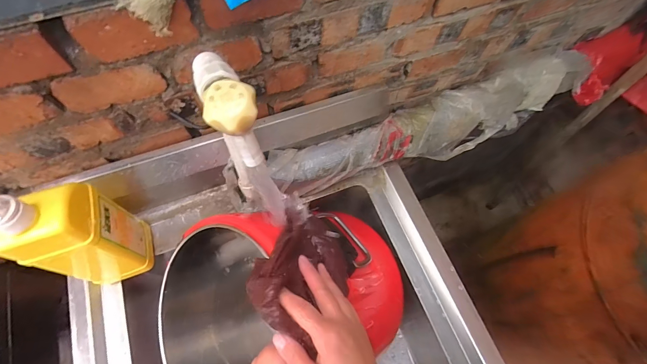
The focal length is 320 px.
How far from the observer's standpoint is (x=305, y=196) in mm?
586

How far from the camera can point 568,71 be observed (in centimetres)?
66.1

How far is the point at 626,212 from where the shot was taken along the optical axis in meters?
0.413

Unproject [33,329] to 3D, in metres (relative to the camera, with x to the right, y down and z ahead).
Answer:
(-0.583, 0.295, 0.640)

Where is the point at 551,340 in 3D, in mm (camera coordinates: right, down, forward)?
(400, 276, 558)

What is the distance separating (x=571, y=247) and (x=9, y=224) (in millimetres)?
719

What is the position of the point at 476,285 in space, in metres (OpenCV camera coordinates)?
(0.398, 0.270, 0.833)

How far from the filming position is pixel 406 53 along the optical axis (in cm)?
53.0

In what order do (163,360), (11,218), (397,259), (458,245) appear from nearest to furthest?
(11,218) < (163,360) < (397,259) < (458,245)

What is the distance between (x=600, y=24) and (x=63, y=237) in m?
1.032

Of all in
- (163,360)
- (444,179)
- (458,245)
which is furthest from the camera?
(444,179)

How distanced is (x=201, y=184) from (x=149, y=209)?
9.7 centimetres

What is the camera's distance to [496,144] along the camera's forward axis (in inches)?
50.52

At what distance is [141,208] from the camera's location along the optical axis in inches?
21.40

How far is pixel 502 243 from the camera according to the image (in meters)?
0.724

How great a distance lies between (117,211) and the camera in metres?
0.466

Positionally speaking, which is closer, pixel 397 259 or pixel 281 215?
pixel 281 215

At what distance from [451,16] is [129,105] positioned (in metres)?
0.476

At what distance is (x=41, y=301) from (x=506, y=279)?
99.1 centimetres

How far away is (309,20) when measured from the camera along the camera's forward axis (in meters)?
0.395

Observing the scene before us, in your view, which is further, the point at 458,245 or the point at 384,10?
the point at 458,245

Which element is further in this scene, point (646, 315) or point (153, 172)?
point (153, 172)

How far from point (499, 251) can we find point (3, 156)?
0.888 metres
